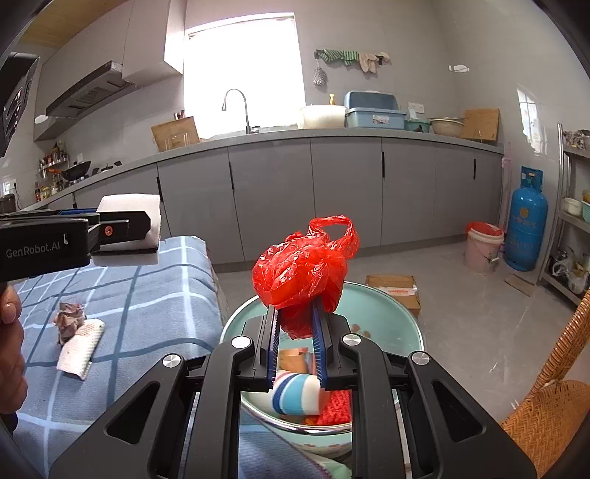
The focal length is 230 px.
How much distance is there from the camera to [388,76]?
139.8 cm

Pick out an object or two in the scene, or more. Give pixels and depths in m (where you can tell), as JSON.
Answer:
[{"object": "red liner", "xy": [485, 229], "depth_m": 0.989}, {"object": "white tissue", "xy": [79, 348]}, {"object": "cardboard box", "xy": [396, 290], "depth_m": 0.772}, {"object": "blue gas cylinder", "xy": [525, 220]}, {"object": "striped cup", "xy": [295, 392], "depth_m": 0.220}, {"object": "mint-green basin", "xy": [383, 313], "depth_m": 0.264}]

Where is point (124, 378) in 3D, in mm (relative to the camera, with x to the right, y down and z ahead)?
(-170, 139, 152)

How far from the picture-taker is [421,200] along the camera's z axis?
1243 mm

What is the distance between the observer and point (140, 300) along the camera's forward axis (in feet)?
0.938

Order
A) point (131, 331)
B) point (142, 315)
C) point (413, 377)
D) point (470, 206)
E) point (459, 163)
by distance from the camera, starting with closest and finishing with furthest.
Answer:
point (413, 377) < point (131, 331) < point (142, 315) < point (459, 163) < point (470, 206)

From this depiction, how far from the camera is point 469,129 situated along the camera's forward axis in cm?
134.0

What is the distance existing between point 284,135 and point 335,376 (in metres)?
1.143

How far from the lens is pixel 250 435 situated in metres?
0.132

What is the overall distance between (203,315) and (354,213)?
3.649 ft

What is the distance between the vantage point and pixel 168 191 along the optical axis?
1.111 m

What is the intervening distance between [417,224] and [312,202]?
2.320ft

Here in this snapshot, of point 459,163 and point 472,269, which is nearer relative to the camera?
point 472,269

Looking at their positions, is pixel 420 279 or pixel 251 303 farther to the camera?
pixel 420 279

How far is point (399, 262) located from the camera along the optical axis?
1.266 m

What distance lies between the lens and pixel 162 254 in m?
0.446

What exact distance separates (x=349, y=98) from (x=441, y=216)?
1.015m

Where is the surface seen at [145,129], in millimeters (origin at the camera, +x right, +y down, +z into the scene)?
(-1194, -916, 1409)
